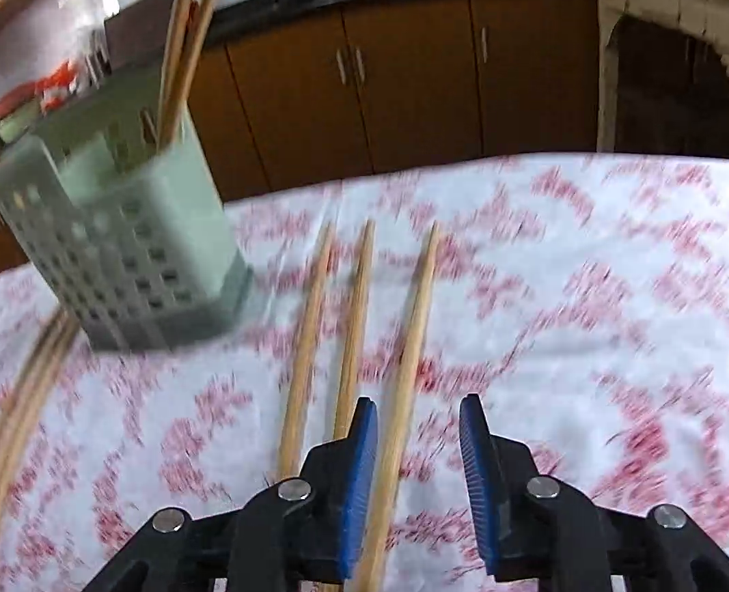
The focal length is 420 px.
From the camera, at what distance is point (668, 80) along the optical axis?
1005 mm

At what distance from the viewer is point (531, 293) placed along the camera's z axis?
0.666 ft

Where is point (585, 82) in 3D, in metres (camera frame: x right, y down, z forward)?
(0.694, -0.704, 1.105)

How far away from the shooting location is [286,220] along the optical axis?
0.304m

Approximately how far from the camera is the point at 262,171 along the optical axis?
141.1cm

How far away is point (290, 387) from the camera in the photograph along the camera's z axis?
188 millimetres

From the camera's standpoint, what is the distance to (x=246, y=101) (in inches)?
48.65

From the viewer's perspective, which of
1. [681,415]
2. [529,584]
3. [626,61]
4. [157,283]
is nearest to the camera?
[529,584]

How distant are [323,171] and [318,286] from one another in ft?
4.117

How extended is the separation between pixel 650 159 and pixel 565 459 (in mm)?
279

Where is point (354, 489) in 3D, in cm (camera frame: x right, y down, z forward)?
(-0.3, 4.0, 8.1)

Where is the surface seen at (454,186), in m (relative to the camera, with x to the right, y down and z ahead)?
(0.064, -0.080, 0.293)

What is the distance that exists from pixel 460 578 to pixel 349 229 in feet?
0.714

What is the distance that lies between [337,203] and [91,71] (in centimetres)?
207.6

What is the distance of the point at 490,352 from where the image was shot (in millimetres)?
181

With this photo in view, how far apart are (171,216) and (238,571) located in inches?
6.51

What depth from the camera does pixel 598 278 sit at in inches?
7.87

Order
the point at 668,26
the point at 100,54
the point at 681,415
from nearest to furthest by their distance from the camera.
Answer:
the point at 681,415 → the point at 668,26 → the point at 100,54

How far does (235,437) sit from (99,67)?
85.54 inches

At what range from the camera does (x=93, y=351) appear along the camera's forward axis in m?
0.246

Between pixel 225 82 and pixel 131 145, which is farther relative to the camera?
pixel 225 82

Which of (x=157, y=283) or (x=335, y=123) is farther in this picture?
(x=335, y=123)

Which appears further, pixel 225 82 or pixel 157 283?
pixel 225 82
